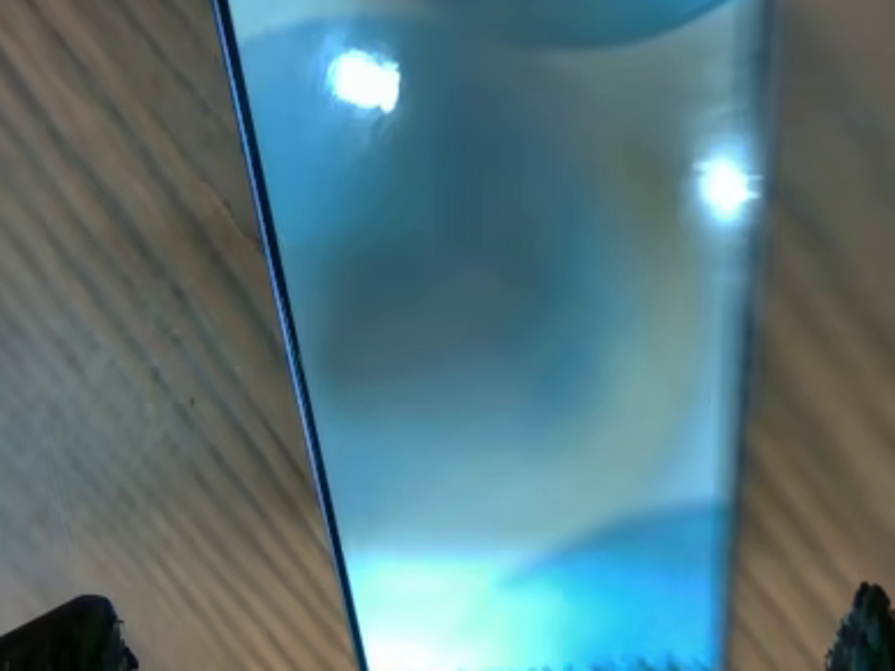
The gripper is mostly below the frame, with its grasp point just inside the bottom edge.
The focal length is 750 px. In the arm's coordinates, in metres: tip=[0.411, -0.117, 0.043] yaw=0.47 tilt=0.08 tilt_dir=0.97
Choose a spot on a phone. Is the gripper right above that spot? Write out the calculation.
Phone: at (501, 111)
Where the gripper would land: (470, 468)
Offset right in the picture ≈ 0.004 m
Offset up in the picture ≈ 0.061 m
Picture right, in the arm's axes = (cos(yaw), sin(yaw)) = (cos(0.47), sin(0.47)) = (0.892, 0.453)
Picture up, in the arm's axes = (-sin(yaw), cos(yaw)) = (-0.453, 0.892)
Move = offset right × picture right + offset up × picture up = 0.004 × (0.892, 0.453) + 0.061 × (-0.453, 0.892) = (-0.024, 0.056) m
Target = tip + move = (0.411, -0.117) + (-0.024, 0.056) = (0.387, -0.061) m
Distance to move = √((-0.024)² + 0.056²) = 0.061 m
Lined up (within 0.02 m)? 0.061 ≥ 0.02, so no
